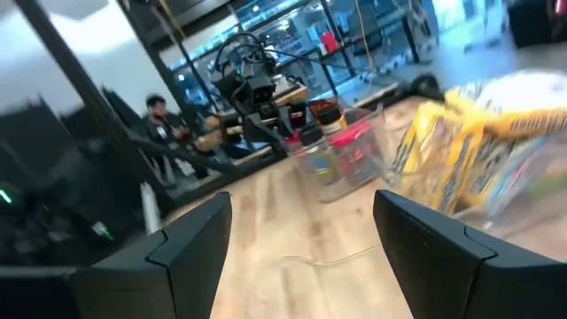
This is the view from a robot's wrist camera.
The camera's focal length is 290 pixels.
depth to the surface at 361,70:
4.56m
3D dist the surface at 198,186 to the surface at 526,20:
3.73m
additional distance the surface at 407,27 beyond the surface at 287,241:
3.97m
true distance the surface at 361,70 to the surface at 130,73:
3.32m
